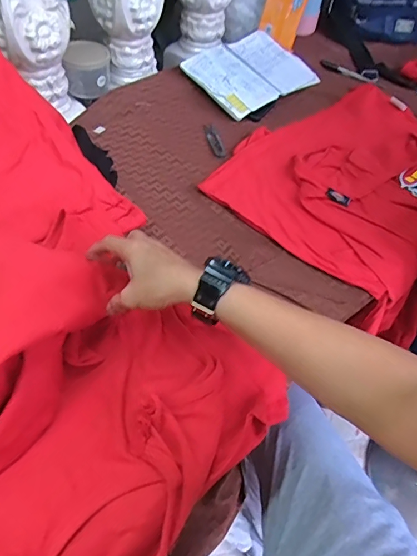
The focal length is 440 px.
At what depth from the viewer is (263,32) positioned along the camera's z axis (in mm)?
984

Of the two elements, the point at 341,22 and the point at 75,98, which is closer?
the point at 75,98

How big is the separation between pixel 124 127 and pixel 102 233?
12.94 inches

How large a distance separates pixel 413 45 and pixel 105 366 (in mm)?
1091

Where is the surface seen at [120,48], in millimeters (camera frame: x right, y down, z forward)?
(-172, -451, 857)

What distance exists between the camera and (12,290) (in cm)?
43.1

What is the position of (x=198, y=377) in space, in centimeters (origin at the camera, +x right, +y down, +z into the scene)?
(-1.1, 10.8, 47.3)

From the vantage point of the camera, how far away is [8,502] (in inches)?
15.53

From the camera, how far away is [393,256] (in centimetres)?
65.7

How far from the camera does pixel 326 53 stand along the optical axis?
0.998 meters

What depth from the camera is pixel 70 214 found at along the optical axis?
55.9 cm

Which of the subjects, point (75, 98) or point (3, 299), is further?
point (75, 98)

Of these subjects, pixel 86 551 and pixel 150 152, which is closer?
pixel 86 551

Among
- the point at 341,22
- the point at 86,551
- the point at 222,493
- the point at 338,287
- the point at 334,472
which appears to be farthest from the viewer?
the point at 341,22

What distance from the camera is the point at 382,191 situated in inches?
29.21

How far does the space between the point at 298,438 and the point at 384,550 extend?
15.7cm

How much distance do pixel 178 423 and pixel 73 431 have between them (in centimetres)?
10.9

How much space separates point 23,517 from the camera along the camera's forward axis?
1.269 feet

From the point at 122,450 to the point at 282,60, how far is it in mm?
871

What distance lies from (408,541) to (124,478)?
0.345m

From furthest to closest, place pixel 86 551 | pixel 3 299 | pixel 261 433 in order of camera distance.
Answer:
pixel 261 433
pixel 3 299
pixel 86 551

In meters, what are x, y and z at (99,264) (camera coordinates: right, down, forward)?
(-0.126, -0.015, 0.505)

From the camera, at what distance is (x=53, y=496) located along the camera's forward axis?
40.4 cm
